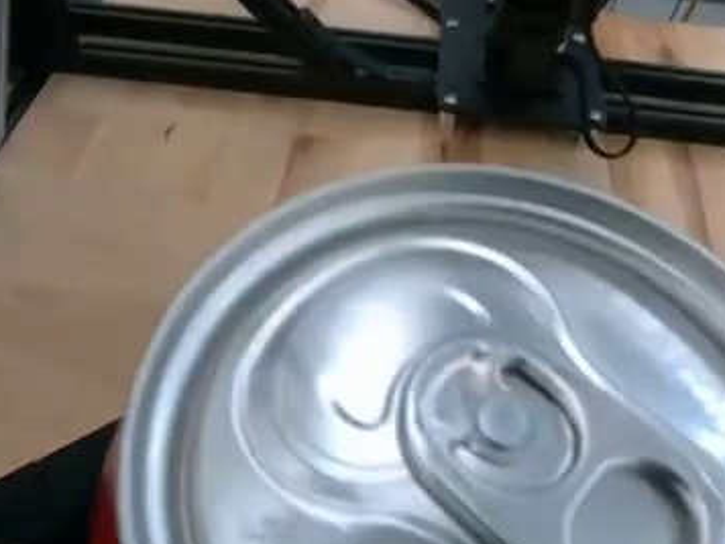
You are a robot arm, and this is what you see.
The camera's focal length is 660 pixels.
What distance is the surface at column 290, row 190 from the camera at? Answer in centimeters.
44.0 cm.

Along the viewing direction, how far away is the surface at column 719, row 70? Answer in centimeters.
55.7 cm.

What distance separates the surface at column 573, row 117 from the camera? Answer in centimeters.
47.1 cm.

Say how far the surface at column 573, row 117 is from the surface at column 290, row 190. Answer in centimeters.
20.9 cm.

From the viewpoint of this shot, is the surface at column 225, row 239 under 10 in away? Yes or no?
Yes.

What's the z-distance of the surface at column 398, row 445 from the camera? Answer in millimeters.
64 mm.

